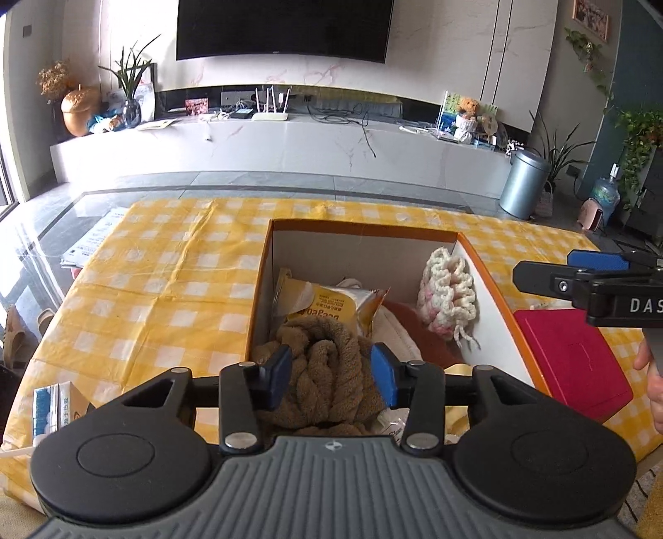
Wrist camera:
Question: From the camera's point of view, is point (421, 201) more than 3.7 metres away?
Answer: no

